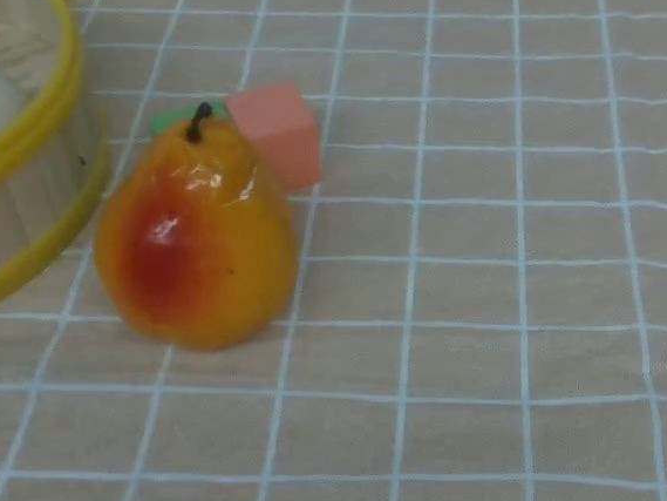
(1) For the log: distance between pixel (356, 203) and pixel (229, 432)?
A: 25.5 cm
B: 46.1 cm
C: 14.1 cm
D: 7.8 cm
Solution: C
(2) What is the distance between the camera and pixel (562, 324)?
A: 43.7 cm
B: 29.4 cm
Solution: A
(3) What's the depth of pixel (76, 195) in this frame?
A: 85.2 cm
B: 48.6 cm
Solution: B
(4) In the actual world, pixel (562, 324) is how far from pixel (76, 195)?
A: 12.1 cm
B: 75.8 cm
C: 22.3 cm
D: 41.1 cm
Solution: C
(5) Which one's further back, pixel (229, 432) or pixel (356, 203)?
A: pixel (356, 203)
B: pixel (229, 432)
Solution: A
